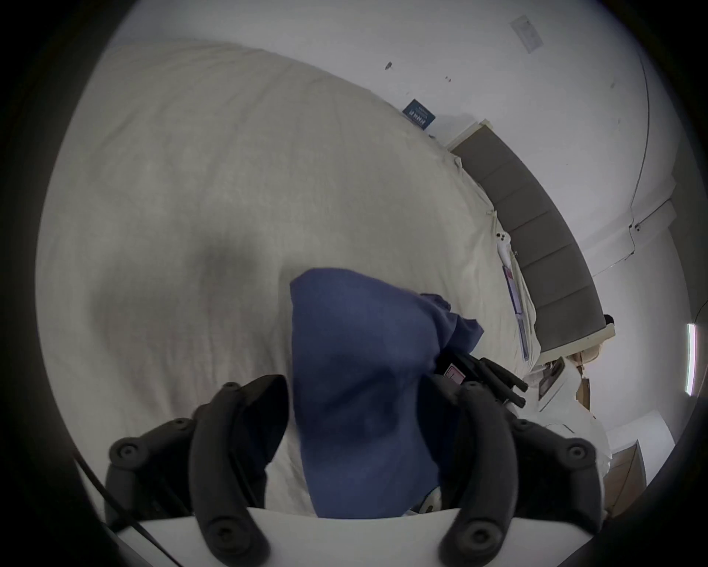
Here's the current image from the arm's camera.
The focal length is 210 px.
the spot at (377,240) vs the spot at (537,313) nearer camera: The spot at (377,240).
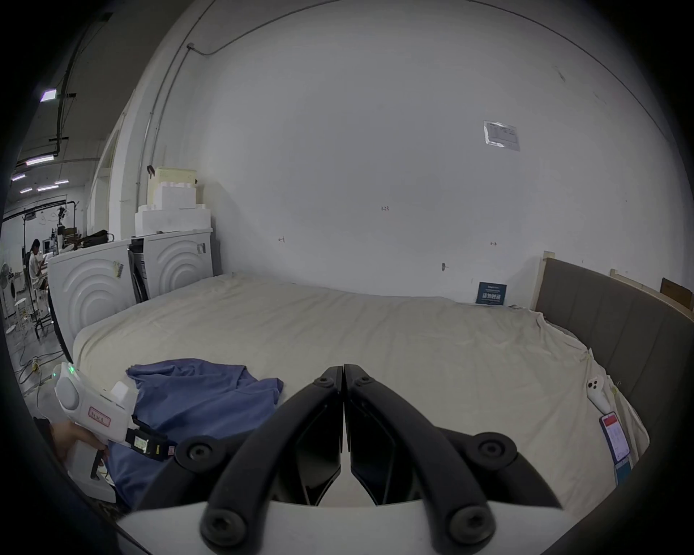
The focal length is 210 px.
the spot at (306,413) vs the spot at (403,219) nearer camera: The spot at (306,413).
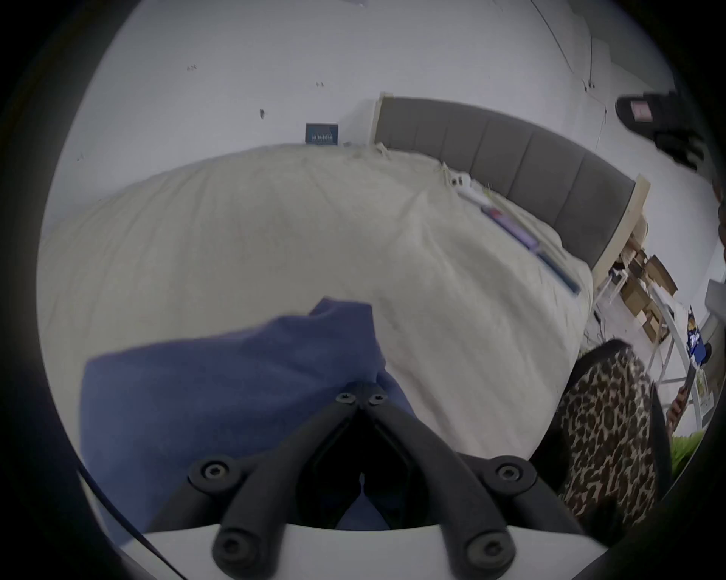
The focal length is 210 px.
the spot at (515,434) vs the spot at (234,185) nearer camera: The spot at (515,434).
